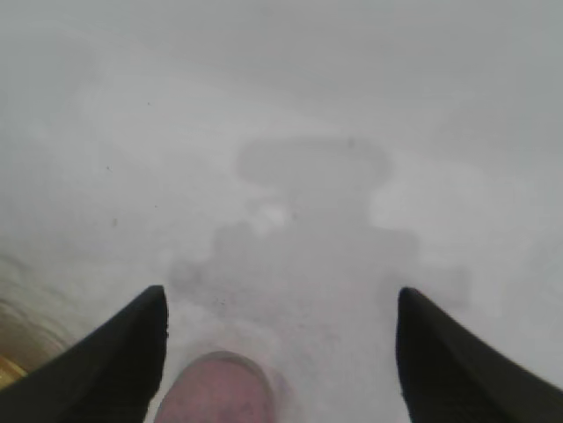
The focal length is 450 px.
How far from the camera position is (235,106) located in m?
0.253

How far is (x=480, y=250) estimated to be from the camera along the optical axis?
24.1 centimetres

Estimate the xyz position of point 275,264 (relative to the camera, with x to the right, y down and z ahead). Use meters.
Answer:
(-0.005, 0.035, 0.247)

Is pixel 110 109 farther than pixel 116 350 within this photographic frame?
Yes

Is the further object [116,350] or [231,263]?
[231,263]

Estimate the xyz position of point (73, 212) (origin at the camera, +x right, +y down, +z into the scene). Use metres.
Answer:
(-0.118, 0.006, 0.255)

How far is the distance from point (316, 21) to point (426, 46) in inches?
2.44

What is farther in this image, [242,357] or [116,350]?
[242,357]

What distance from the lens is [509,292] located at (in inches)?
9.44

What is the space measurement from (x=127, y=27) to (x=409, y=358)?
0.768 feet

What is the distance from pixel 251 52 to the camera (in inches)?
10.00

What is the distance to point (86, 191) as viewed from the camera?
255 mm

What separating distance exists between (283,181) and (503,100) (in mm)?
126

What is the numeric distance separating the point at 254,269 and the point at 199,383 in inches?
2.48

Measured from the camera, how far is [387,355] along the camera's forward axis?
9.50 inches

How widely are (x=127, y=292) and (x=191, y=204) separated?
5.9 cm

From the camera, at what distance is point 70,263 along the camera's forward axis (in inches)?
9.97

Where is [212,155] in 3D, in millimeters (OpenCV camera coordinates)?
(-40, -26, 252)

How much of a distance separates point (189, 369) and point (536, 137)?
0.724ft

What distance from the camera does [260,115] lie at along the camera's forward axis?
25.2 centimetres

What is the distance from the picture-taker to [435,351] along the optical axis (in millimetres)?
97
